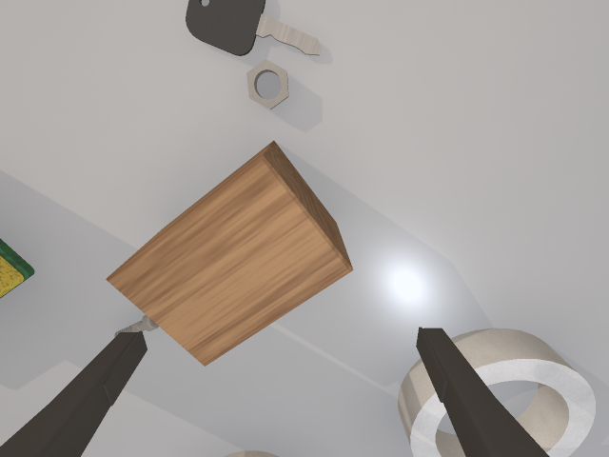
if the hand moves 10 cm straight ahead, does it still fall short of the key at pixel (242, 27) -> No
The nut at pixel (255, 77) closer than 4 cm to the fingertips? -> No
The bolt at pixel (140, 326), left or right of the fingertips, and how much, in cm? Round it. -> Left: 8 cm
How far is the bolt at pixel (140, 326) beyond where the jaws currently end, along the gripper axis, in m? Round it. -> 0.05 m
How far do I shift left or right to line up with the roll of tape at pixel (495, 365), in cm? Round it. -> Right: 11 cm
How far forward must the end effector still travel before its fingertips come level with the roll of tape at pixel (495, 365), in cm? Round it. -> 4 cm
